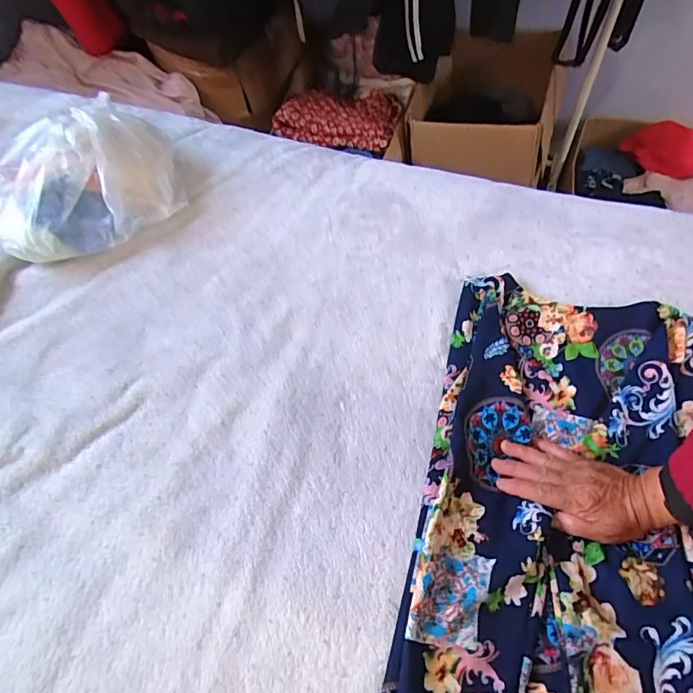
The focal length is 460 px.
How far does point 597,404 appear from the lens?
1.628 ft

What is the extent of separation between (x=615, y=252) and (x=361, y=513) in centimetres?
47.3

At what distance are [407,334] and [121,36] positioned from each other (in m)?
0.943

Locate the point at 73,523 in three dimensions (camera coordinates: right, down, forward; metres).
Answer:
(-0.279, 0.185, 0.492)

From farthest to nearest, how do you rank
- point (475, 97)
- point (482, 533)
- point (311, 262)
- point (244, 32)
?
point (475, 97)
point (244, 32)
point (311, 262)
point (482, 533)

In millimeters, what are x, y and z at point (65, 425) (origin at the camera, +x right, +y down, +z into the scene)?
(-315, 91, 547)

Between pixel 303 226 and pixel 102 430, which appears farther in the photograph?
pixel 303 226

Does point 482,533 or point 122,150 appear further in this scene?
point 122,150

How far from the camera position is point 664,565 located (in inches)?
15.98

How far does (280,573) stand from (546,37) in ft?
4.594

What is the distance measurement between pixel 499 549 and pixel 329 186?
0.538 metres

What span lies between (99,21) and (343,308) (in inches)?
34.44

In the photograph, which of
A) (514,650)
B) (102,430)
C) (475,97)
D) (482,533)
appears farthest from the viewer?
(475,97)

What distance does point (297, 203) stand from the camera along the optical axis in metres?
0.680

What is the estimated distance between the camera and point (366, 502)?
0.472 m

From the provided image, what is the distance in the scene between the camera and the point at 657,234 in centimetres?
59.3

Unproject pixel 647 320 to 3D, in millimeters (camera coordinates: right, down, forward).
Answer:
(367, -31, 523)

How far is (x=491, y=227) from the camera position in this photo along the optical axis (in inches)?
25.02

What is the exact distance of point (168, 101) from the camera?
40.75 inches

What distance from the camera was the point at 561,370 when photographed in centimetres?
51.9

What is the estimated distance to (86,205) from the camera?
62.8 centimetres

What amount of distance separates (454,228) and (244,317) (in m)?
0.312

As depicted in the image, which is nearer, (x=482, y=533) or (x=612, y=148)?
(x=482, y=533)
